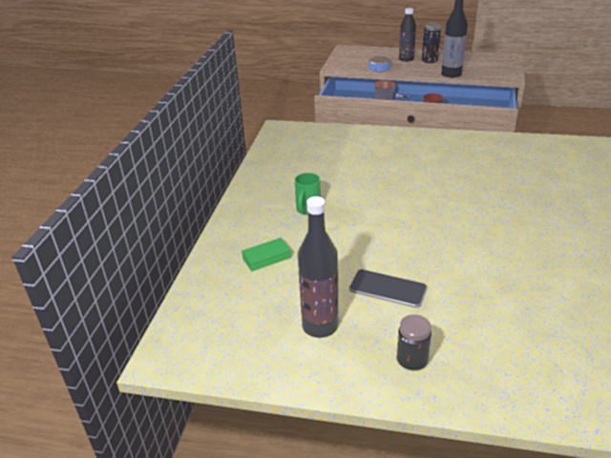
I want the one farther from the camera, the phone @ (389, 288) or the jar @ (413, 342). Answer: The more distant is the phone.
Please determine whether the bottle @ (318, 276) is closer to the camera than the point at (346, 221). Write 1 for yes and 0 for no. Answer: 1
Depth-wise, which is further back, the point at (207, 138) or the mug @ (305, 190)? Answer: The point at (207, 138) is deeper.
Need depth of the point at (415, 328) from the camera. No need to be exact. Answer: Depth: 106 cm.
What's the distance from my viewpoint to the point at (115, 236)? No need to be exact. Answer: Maybe 123 cm.
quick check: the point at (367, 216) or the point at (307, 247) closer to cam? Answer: That would be the point at (307, 247).
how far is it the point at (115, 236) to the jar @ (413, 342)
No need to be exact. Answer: I get 64 cm.
